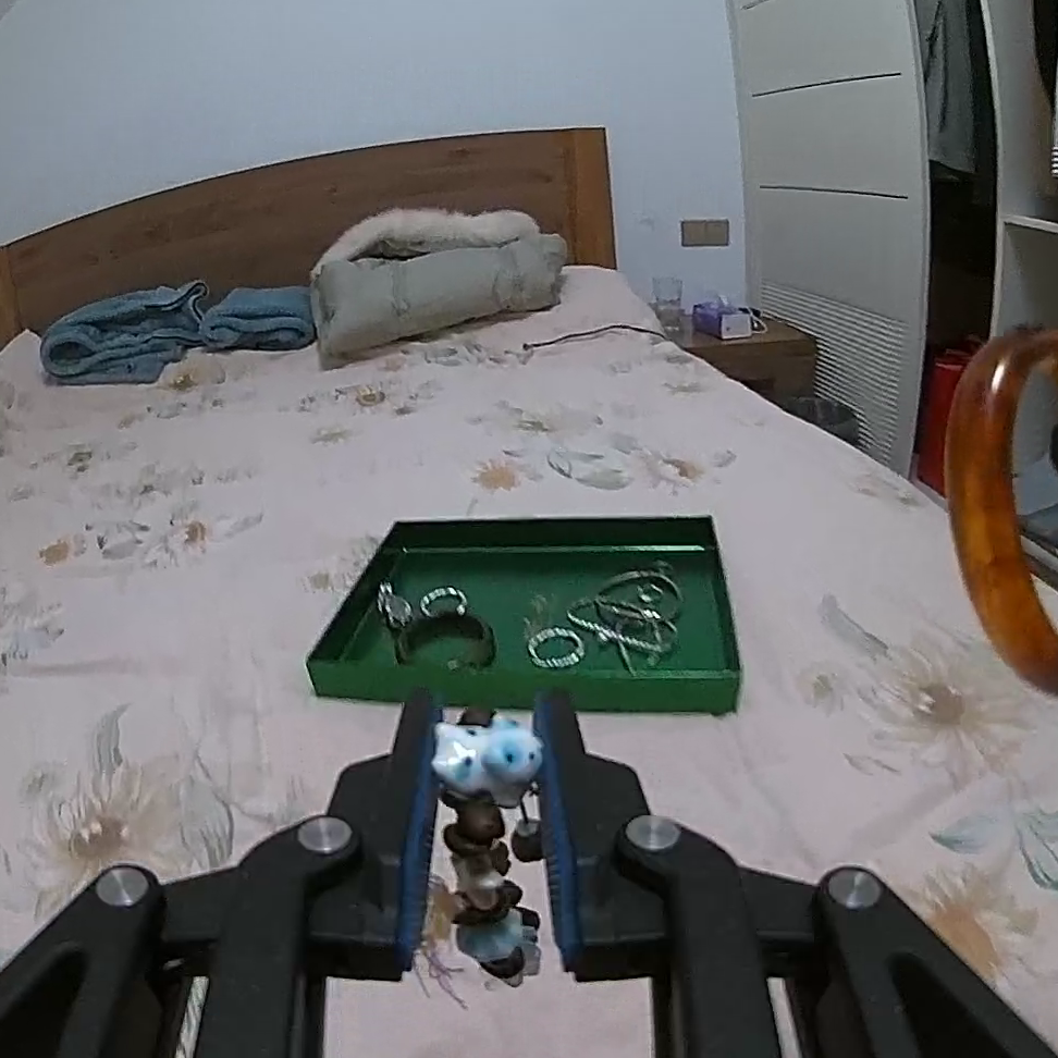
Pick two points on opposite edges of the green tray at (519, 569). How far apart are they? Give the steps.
Actual size ~ 31.2 cm
Opposite edges: (338, 608), (730, 615)
Apparent size = sqrt((730 - 338)**2 + (615 - 608)**2) = 392 px
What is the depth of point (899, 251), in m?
1.23
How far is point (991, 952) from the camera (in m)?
0.21
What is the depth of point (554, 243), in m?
1.38
